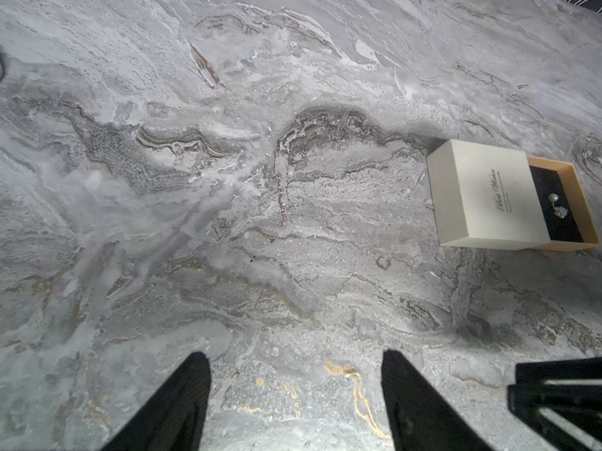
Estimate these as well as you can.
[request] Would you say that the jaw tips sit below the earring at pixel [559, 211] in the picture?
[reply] yes
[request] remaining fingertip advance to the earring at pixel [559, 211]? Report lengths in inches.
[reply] approximately 7.6 in
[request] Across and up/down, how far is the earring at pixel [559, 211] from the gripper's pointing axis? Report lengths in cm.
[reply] right 27.6 cm / down 3.6 cm
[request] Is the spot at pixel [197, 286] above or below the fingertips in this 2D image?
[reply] above
